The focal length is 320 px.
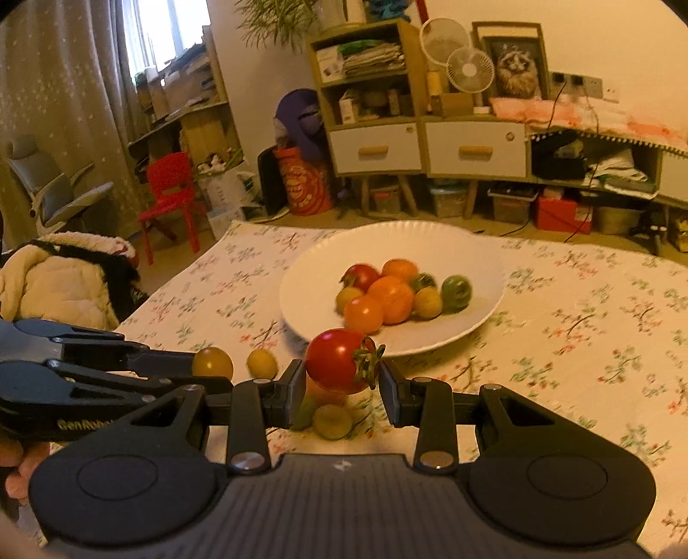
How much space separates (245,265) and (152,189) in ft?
5.004

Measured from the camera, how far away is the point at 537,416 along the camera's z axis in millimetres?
68

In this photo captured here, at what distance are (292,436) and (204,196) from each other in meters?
1.692

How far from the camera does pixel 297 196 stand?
1477mm

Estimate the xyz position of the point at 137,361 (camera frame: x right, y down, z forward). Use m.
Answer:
(-0.128, 0.043, 0.168)

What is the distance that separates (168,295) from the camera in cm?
44.0

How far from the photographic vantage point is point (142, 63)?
1727mm

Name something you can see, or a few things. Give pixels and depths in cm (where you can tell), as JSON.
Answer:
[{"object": "padded coat", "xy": [56, 279]}, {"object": "red chair", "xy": [169, 192], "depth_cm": 155.9}, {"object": "red tomato", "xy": [339, 360], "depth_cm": 13.7}]

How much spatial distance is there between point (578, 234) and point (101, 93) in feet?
9.462

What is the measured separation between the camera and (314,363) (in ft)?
0.467

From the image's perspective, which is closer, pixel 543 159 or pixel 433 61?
pixel 543 159

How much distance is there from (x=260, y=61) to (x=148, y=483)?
1.875 m

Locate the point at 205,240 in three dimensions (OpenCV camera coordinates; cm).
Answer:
(-71.3, -27.6, 156.2)

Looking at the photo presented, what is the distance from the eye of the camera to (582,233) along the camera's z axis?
0.921 m

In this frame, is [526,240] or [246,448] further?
[526,240]

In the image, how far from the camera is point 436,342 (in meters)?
0.211

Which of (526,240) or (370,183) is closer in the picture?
(526,240)

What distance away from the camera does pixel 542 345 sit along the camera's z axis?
0.227 meters
